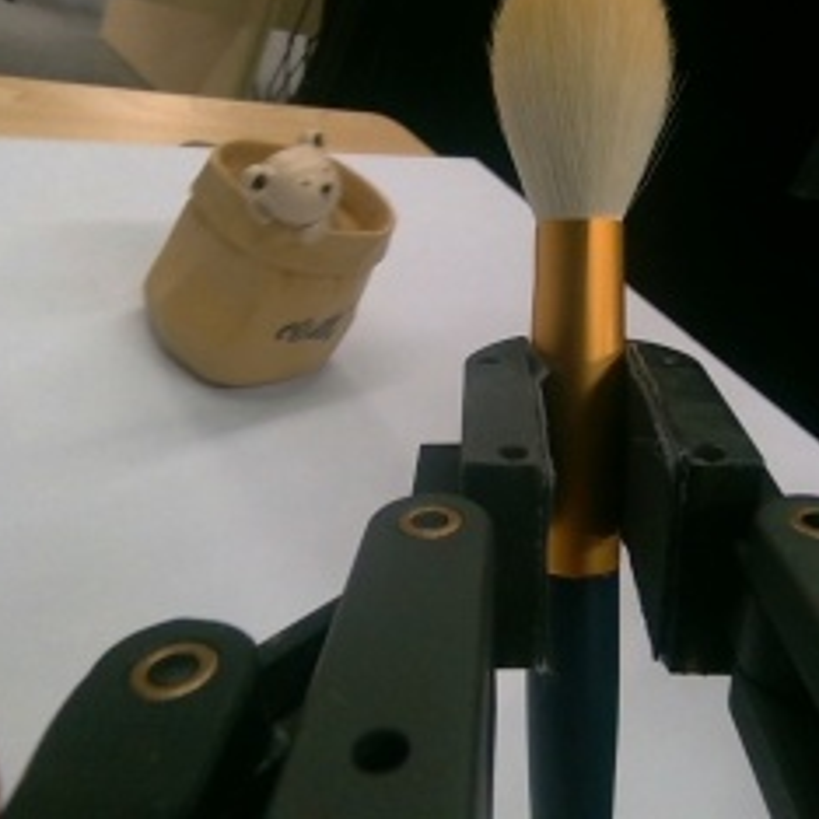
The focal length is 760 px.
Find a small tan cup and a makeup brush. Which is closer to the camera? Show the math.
Small tan cup: pixel (267, 267), depth ~ 27.5 cm
Makeup brush: pixel (582, 85), depth ~ 8.5 cm
Comparison: 8.5 < 27.5
Closer to the camera: makeup brush
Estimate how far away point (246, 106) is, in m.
0.571
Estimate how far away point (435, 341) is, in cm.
41.1
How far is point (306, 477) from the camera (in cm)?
29.2
